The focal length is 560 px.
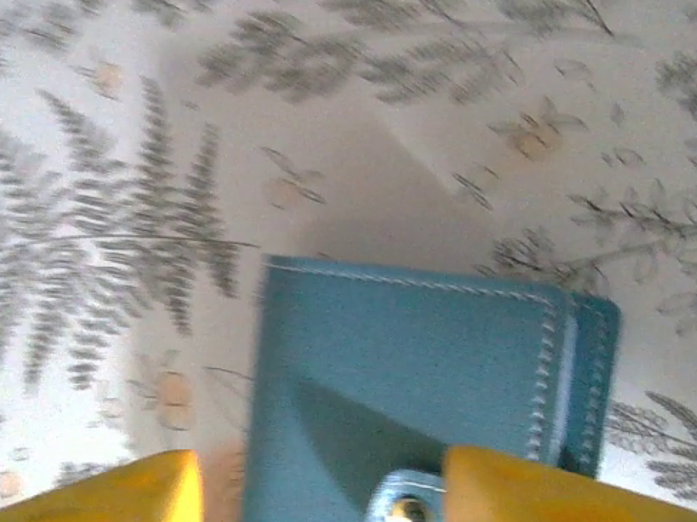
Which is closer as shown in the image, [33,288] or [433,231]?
[433,231]

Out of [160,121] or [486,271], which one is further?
[160,121]

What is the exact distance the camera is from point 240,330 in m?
0.155

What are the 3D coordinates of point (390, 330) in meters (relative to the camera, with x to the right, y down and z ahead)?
(0.009, 0.015, 0.119)

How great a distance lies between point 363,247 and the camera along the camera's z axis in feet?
0.471

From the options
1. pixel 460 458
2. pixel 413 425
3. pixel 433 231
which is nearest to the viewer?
pixel 460 458

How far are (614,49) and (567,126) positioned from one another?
0.019m

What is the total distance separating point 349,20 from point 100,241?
100mm

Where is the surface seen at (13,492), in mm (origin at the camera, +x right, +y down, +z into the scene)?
(-116, 81, 185)

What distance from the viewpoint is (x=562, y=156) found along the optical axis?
0.128 m

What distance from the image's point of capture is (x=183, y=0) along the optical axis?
0.531 ft

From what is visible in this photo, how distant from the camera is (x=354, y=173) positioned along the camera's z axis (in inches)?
5.69

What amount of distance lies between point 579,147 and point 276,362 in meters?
0.084

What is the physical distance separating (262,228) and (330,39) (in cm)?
5.3

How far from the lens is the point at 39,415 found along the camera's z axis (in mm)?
181

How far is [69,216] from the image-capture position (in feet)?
0.578

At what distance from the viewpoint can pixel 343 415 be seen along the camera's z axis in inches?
4.84

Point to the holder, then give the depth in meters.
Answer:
[413, 367], 0.118 meters
